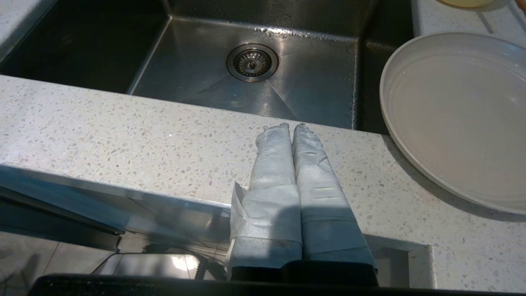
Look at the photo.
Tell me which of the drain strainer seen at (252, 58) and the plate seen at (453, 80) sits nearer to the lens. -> plate
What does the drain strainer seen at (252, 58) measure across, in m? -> 0.113
